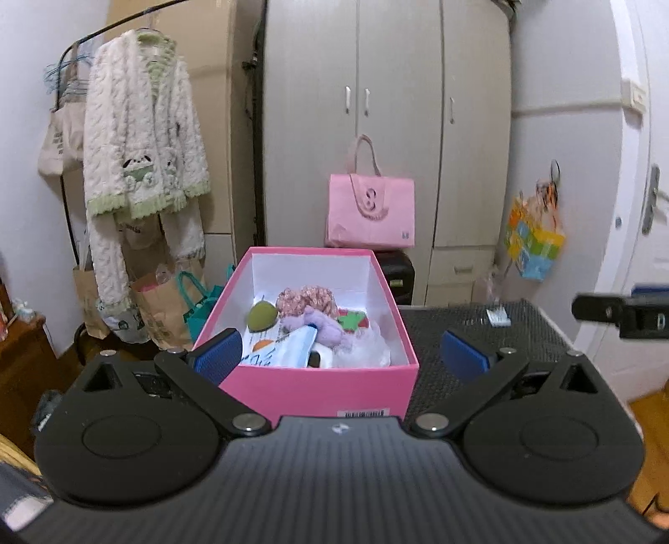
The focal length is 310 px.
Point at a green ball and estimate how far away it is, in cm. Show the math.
Pixel: (263, 314)
Edges: (250, 311), (273, 325)
Apparent span = sqrt((273 - 250)^2 + (325 - 311)^2) = 27 px
Physical span ≈ 4.1 cm
Distance = focal length * physical span / apparent span = 310 * 4.1 / 27 = 47.1 cm
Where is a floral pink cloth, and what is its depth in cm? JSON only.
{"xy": [291, 303], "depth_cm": 45.0}
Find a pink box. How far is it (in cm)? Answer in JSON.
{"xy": [354, 276], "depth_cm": 52.5}
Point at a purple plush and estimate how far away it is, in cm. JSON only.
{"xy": [330, 335], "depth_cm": 35.5}
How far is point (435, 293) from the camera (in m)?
1.413
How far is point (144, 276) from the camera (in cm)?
108.9
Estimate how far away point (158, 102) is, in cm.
85.1
